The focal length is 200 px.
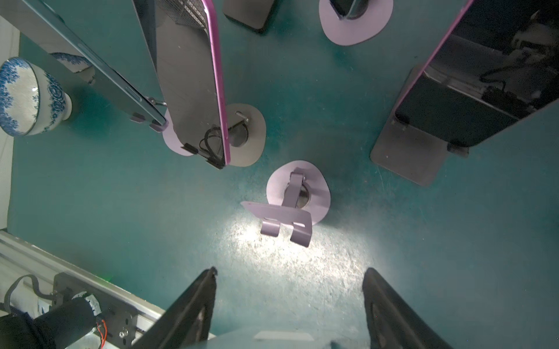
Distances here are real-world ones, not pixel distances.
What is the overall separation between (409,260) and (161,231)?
0.36 metres

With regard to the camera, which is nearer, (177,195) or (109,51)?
(177,195)

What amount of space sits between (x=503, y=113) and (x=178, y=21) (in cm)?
22.7

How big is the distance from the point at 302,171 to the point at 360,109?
10.0 cm

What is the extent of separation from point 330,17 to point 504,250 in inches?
12.36

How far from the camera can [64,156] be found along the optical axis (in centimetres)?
37.6

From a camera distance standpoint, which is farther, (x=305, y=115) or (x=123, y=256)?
(x=123, y=256)

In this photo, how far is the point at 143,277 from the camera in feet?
1.10

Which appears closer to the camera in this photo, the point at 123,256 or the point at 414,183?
the point at 414,183

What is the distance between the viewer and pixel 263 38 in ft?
0.88

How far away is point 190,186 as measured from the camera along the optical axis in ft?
1.00

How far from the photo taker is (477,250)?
8.36 inches

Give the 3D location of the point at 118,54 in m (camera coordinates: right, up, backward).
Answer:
(-0.291, 0.182, -0.333)

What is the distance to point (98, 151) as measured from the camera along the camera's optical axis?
353 millimetres

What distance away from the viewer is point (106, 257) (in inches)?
14.03

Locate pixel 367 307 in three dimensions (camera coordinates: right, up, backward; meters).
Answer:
(0.035, -0.059, -0.089)

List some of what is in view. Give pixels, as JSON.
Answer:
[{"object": "empty lilac phone stand", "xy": [297, 196]}, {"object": "blue-and-white bowl", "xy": [30, 96]}]

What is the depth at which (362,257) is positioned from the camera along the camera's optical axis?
0.24 meters
